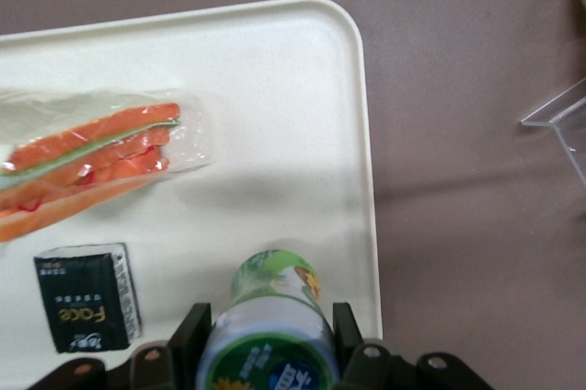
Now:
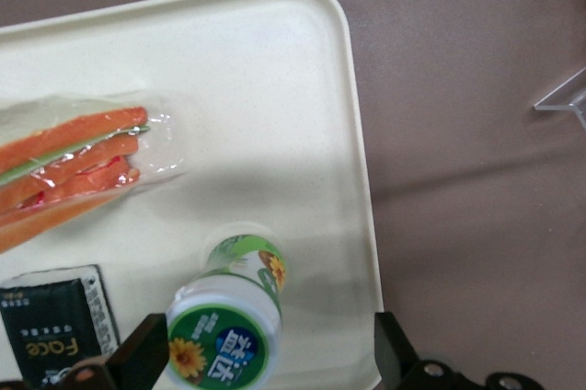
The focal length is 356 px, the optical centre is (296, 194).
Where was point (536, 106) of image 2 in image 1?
[523, 121]
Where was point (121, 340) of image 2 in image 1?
[141, 314]
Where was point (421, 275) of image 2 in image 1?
[415, 268]
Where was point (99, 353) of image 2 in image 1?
[122, 322]
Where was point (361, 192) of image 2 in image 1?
[365, 190]
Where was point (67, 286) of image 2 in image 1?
[99, 259]
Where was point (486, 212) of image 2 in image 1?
[475, 214]
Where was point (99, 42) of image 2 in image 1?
[142, 45]
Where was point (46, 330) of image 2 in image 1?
[78, 298]
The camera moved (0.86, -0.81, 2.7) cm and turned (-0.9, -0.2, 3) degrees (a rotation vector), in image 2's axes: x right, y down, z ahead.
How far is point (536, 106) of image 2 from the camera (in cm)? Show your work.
Same point in image 1: (523, 121)
Lens distortion: small
With the camera's turn undone = (523, 121) rotated by (0.9, 0.2, -3) degrees = (521, 103)
Shift in x = 521 - 536 = -15 px
Pixels from centre = 521 - 296 = 225 px
Depth = (focal length * move right - pixels from centre * move ahead) / shift = (356 * 0.86 - 225 * 2.7) / (-15) = (306.16 - 607.5) / (-15) = -301.34 / (-15) = 20.1 cm
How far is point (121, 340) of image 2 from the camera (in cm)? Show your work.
Same point in image 1: (141, 314)
Lens distortion: small
With the camera's turn undone = (141, 314) rotated by (0.9, 0.2, -3) degrees = (150, 315)
Shift in x = 150 - 121 = 29 px
Pixels from centre = 150 - 296 = -146 px
Depth = (focal length * move right - pixels from centre * move ahead) / shift = (356 * 0.86 - (-146) * 2.7) / 29 = (306.16 - (-394.2)) / 29 = 700.36 / 29 = 24.2 cm
